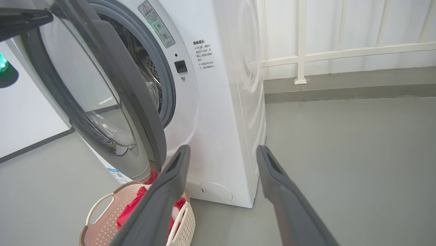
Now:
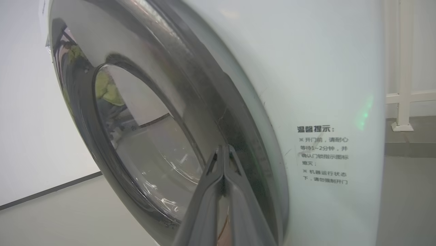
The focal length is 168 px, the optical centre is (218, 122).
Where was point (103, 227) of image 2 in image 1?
[65, 180]
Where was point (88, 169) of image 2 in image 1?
[31, 139]
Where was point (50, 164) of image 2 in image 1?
out of view
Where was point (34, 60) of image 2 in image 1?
out of view
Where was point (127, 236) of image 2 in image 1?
[93, 181]
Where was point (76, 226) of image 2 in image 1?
[34, 185]
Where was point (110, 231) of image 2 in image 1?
[74, 181]
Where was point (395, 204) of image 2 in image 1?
[288, 127]
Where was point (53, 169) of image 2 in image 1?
out of view
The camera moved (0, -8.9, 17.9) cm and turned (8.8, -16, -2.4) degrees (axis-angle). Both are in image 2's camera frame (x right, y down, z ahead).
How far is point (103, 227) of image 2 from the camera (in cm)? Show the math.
Match in image 1: (65, 180)
Lens distortion: too large to triangulate
Depth ≈ 75.1 cm
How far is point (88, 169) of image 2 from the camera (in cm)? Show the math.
Match in image 1: (31, 139)
Lens distortion: too large to triangulate
Depth ≈ 121.9 cm
